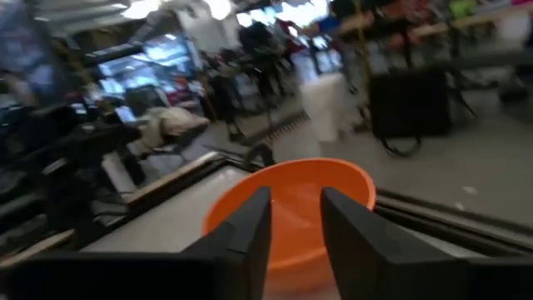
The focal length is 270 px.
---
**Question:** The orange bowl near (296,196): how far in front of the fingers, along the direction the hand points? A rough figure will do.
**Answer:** roughly 28 cm

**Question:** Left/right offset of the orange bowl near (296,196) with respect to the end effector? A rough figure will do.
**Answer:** right 3 cm

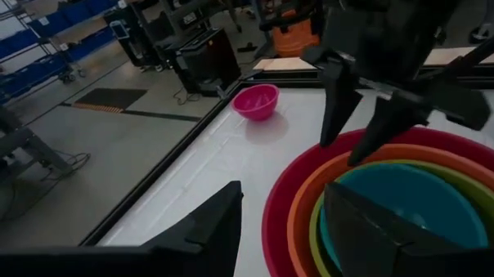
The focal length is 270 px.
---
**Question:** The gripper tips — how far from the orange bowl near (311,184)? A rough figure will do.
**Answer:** roughly 22 cm

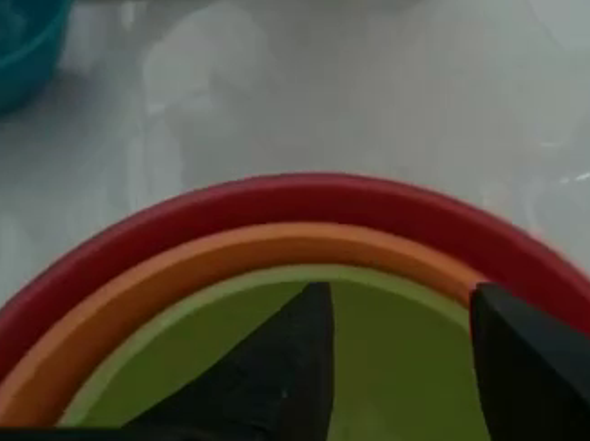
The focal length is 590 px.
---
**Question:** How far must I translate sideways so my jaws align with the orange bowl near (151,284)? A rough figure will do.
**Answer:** left 9 cm

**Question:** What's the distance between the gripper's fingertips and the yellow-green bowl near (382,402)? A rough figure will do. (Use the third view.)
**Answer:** roughly 16 cm

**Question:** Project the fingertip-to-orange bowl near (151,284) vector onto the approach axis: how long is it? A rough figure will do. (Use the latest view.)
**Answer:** roughly 11 cm

